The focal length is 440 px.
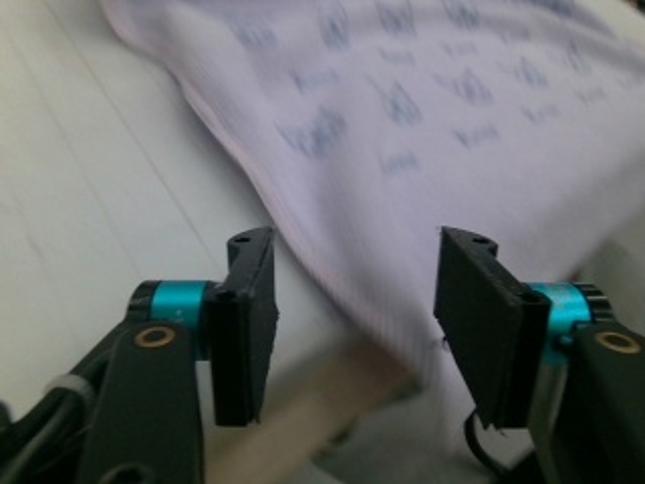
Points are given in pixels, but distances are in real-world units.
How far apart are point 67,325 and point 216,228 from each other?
0.049 m

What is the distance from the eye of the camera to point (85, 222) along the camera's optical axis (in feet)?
0.412

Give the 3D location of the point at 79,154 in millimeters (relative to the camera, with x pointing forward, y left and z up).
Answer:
(140, 79, 29)

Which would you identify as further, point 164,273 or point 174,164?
point 174,164

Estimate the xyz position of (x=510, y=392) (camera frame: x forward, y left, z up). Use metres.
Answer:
(0.071, -0.031, -0.024)

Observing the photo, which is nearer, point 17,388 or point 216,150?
point 17,388

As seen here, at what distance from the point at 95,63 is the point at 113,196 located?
0.072m

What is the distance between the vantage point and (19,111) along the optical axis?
0.145 metres

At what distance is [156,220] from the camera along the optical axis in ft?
0.433

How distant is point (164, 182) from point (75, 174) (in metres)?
0.027

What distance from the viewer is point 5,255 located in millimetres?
113

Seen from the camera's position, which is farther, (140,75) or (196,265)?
(140,75)

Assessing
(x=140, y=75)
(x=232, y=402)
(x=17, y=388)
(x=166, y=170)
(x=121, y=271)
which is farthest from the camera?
(x=140, y=75)

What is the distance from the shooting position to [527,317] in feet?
0.230

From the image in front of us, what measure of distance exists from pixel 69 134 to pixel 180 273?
66 mm

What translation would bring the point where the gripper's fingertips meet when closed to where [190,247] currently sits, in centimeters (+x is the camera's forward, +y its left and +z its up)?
(1.6, 4.7, 0.6)

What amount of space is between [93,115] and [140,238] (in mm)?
57

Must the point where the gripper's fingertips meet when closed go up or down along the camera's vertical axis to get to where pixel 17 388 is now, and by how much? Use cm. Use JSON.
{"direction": "down", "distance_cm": 2.5}

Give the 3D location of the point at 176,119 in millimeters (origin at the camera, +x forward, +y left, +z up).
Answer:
(161, 54, 45)

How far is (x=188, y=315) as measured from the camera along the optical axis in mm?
75

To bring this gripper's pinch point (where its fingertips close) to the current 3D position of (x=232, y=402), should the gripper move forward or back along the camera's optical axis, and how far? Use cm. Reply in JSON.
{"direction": "back", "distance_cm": 4.1}

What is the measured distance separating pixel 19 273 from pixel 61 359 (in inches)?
1.10

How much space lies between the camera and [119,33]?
18.3 centimetres

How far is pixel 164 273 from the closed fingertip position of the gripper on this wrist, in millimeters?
53

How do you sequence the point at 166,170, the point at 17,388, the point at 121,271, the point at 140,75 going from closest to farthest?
the point at 17,388 → the point at 121,271 → the point at 166,170 → the point at 140,75

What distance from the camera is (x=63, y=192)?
0.426 ft

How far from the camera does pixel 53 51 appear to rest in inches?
6.61
